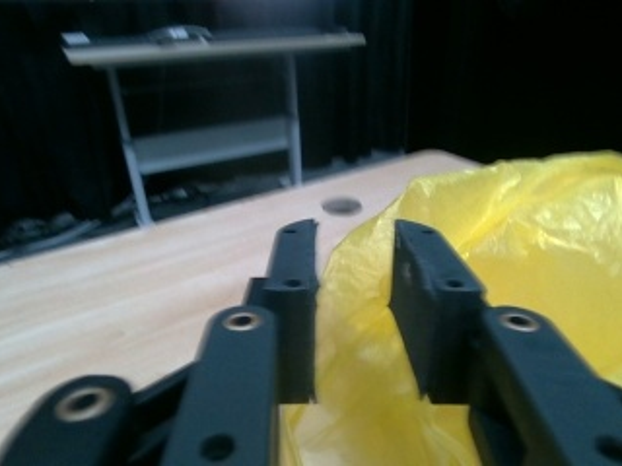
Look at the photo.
How far is the spot at (269, 356) from where the picture was taken in cm? Digits only.
Answer: 6
Out of the spot at (189, 90) and the spot at (331, 245), which one is the farther away?
Answer: spot at (189, 90)
Quick one: how much further out is the spot at (86, 235) than the spot at (70, 426) in cm? Digits only.
Answer: 171
Tell me the distance from the viewpoint to the spot at (138, 24). Measure in cm. Digits only.
Answer: 173
What depth would a depth sensor at the camera report for the spot at (267, 49) in cm? Digits only.
Answer: 144
how far between the spot at (267, 49) and the spot at (331, 245)
Measure in cm. Digits only.
Answer: 120
